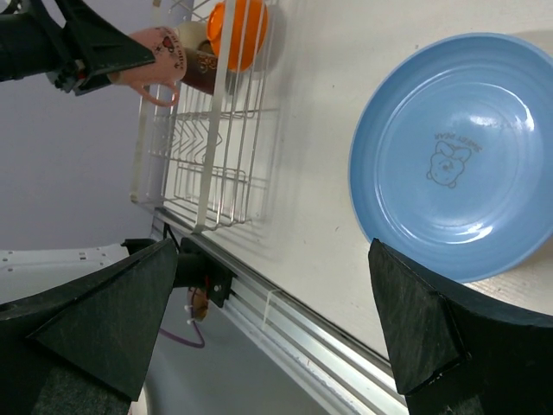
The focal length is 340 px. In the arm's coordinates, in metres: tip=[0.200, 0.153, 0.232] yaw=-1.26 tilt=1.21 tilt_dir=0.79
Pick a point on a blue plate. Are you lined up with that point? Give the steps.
Blue plate: at (452, 155)
Spot straight below the gripper: (466, 245)
Error right in the picture ≈ -0.009 m
Error up in the picture ≈ 0.077 m
Picture right, in the arm's axes = (cos(yaw), sin(yaw)) = (cos(-1.26), sin(-1.26)) = (0.306, -0.952)
Picture up, in the arm's axes = (-sin(yaw), cos(yaw)) = (0.952, 0.306)
Move = error right · picture right + error up · picture up = -0.009 · (0.306, -0.952) + 0.077 · (0.952, 0.306) = (0.071, 0.032) m
Target = tip + move = (0.200, 0.153) + (0.071, 0.032) = (0.271, 0.185) m
Distance to move = √(0.071² + 0.032²) = 0.078 m
Lined up (within 0.02 m)? 0.078 ≥ 0.02, so no
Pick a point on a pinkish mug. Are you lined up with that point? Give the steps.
Pinkish mug: at (168, 69)
Spot straight below the gripper: (466, 245)
Error right in the picture ≈ -0.295 m
Error up in the picture ≈ 0.224 m
Picture right, in the arm's axes = (cos(yaw), sin(yaw)) = (cos(-1.26), sin(-1.26)) = (0.306, -0.952)
Picture up, in the arm's axes = (-sin(yaw), cos(yaw)) = (0.952, 0.306)
Move = error right · picture right + error up · picture up = -0.295 · (0.306, -0.952) + 0.224 · (0.952, 0.306) = (0.123, 0.349) m
Target = tip + move = (0.200, 0.153) + (0.123, 0.349) = (0.323, 0.502) m
Distance to move = √(0.123² + 0.349²) = 0.370 m
Lined up (within 0.02 m)? 0.370 ≥ 0.02, so no
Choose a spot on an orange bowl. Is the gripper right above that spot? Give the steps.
Orange bowl: at (248, 51)
Spot straight below the gripper: (466, 245)
Error right in the picture ≈ -0.287 m
Error up in the picture ≈ 0.289 m
Picture right, in the arm's axes = (cos(yaw), sin(yaw)) = (cos(-1.26), sin(-1.26)) = (0.306, -0.952)
Picture up, in the arm's axes = (-sin(yaw), cos(yaw)) = (0.952, 0.306)
Move = error right · picture right + error up · picture up = -0.287 · (0.306, -0.952) + 0.289 · (0.952, 0.306) = (0.187, 0.362) m
Target = tip + move = (0.200, 0.153) + (0.187, 0.362) = (0.387, 0.515) m
Distance to move = √(0.187² + 0.362²) = 0.407 m
Lined up (within 0.02 m)? 0.407 ≥ 0.02, so no
